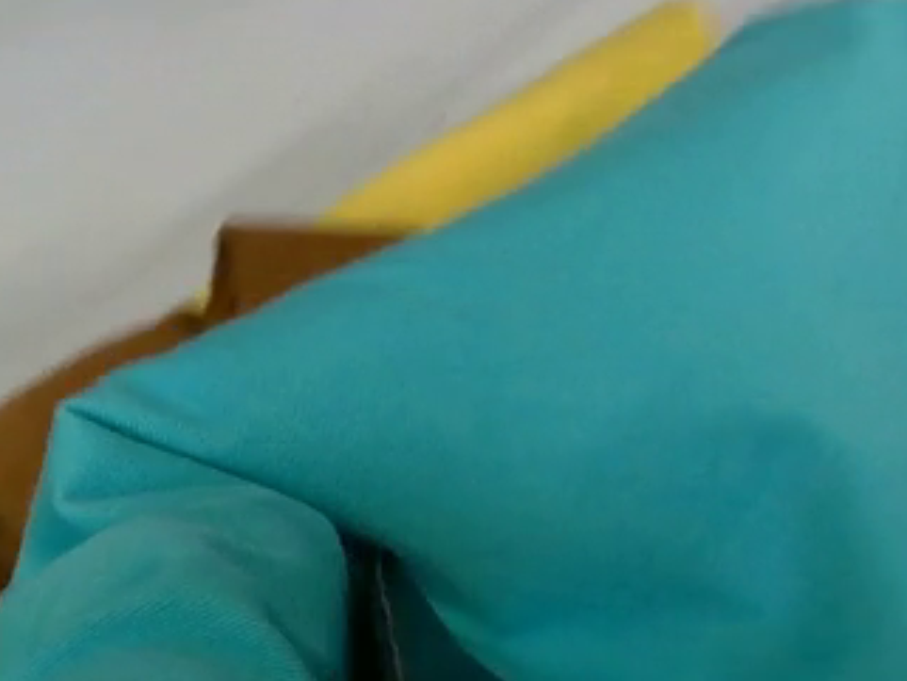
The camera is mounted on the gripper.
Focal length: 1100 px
Operator: Tell me the sideways distance I'd have to cover to line up with the point at (704, 416). In cm, please.
Robot: 5.2 centimetres to the right
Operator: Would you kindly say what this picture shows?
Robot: It is a slightly blurry close-up of teal cloth, with brown and yellow items partly visible behind it against a pale grey background.
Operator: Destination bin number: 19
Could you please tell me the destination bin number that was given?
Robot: Bin number 19.
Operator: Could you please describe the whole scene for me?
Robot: A large expanse of teal fabric fills most of the view, with a fold and a dark gap near the bottom. Behind it, part of something brown and a long yellow shape stick out along its upper left edge. The background at the top left is a plain, pale grey surface, and the picture is somewhat blurry.
